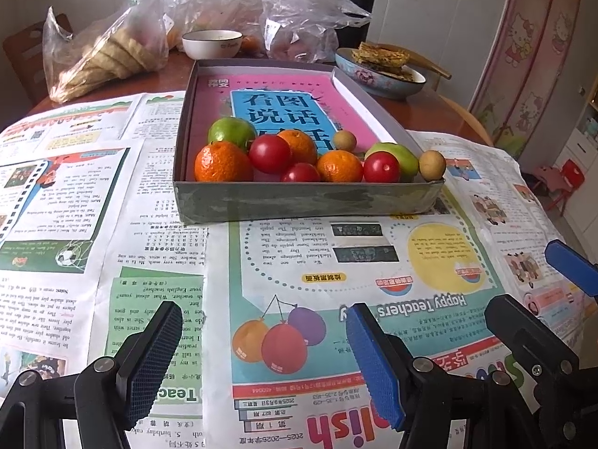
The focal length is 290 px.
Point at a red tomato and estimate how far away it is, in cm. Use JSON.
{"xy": [271, 155], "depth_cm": 19.9}
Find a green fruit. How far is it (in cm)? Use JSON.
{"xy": [232, 129], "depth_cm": 21.9}
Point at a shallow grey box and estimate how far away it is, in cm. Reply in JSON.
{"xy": [235, 201], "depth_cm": 19.9}
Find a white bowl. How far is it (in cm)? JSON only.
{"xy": [206, 43], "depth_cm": 41.3}
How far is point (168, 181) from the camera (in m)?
0.242
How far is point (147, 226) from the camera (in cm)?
20.7
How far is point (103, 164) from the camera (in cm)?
25.2
